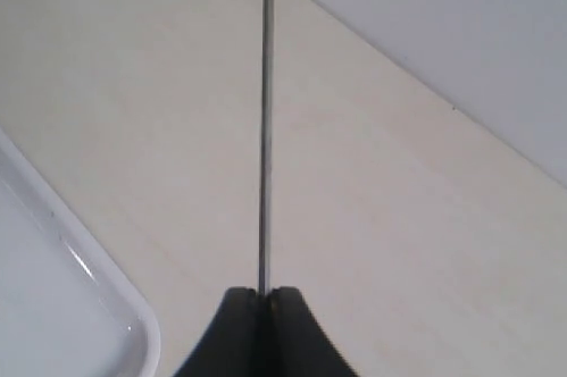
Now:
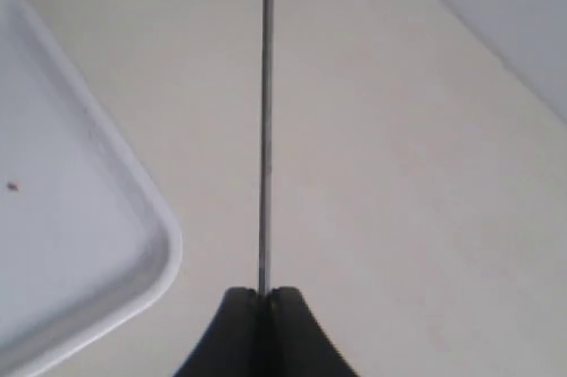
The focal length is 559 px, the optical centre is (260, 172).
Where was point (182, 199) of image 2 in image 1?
[157, 289]
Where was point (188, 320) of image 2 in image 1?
out of view
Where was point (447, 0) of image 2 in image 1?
[390, 56]
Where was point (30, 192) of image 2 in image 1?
[7, 306]
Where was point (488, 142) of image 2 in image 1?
[448, 187]
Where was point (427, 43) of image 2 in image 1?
[377, 100]
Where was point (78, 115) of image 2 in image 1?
[47, 221]
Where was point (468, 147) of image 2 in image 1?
[430, 194]
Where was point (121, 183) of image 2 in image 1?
[94, 282]
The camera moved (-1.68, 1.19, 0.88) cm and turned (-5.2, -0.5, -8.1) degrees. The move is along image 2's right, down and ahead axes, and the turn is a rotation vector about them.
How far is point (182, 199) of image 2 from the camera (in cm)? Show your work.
Match in image 1: (157, 289)
Lens distortion: small
Corrected for the turn = (157, 289) rotated by (5.2, 0.5, 8.1) degrees = (152, 222)
Disparity in x = 152 − 182 = -30 px
Pixels from centre = 152 − 260 = -108 px
Depth = (focal length × move right − pixels from centre × move ahead) ÷ disparity = (559 × (-1.68) − (-108) × 0.88) ÷ (-30) = (-939.12 − (-95.04)) ÷ (-30) = -844.08 ÷ (-30) = 28.1 cm
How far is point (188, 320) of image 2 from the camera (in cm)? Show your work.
Match in image 1: out of view, so can't triangulate
Estimated depth ≈ 25.3 cm
